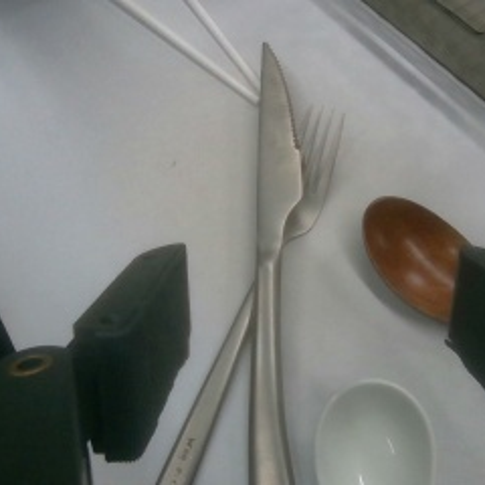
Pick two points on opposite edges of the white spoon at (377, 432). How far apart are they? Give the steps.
True size ≈ 4.0 cm
Opposite edges: (316, 432), (431, 432)
Size in the image = 431 − 316 = 115 px
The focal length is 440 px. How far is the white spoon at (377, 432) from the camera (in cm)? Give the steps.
Distance from the camera = focal length × true size ÷ size in the image = 440 × 4.0 ÷ 115 = 15.3 cm
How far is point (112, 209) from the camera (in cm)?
21.5
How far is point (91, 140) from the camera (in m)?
0.23
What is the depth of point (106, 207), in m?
0.22
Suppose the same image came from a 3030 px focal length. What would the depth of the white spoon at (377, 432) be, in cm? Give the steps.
Distance from the camera = focal length × true size ÷ size in the image = 3030 × 4.0 ÷ 115 = 105.4 cm
